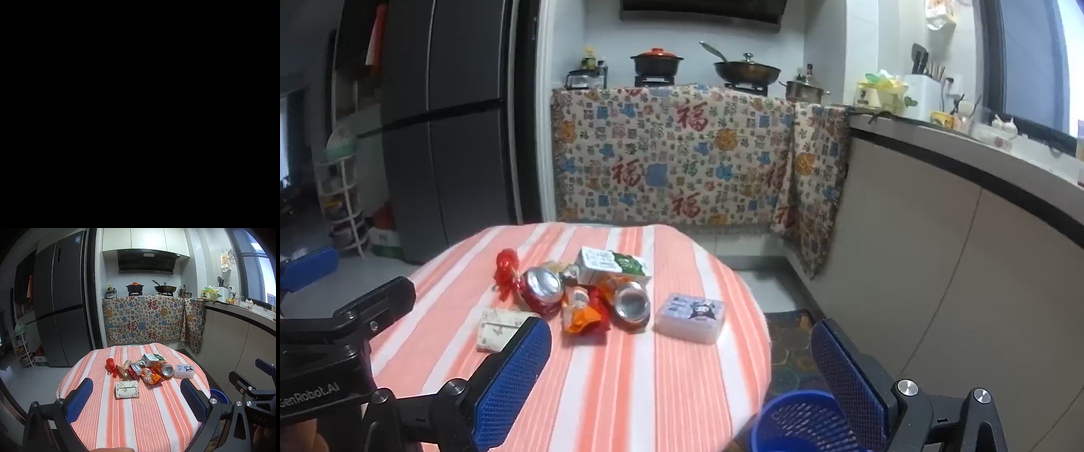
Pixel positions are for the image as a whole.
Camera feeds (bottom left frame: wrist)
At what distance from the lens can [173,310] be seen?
45.49 inches

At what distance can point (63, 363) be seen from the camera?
4.140ft

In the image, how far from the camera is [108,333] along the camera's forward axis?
120.8 cm

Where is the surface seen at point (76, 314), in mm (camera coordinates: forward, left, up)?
(1021, 672, 359)

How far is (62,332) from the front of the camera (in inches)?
42.58

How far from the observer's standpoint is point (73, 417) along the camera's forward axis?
0.06 metres

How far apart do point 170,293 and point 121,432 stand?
156.2 centimetres

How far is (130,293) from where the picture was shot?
4.293 feet

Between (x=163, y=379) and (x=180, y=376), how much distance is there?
88 mm

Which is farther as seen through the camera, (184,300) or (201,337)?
(184,300)

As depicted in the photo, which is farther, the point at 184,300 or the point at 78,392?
the point at 184,300

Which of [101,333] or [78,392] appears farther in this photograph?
[101,333]

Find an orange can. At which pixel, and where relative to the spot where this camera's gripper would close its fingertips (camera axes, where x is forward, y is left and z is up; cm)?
(165, 369), offset (29.4, -12.4, -6.1)

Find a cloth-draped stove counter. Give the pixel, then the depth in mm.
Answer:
[151, 319], 1178 mm

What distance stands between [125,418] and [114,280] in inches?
69.53

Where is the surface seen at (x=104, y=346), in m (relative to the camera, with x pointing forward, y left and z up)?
(1.210, 0.377, 0.005)

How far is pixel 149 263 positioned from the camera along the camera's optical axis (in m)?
1.25

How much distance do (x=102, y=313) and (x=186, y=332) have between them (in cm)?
102.5

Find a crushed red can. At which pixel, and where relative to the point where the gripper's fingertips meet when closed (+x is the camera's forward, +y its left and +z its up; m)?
[135, 369], offset (0.255, 0.002, -0.050)

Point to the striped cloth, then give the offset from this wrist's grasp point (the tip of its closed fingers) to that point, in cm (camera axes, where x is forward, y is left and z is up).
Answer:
(138, 414), offset (15.1, -0.6, -17.7)

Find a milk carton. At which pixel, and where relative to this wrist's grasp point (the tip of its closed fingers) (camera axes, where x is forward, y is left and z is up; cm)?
(152, 358), offset (33.0, -7.4, -1.7)

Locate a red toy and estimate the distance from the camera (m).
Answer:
(111, 366), 0.471 m

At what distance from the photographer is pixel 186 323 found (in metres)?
1.17
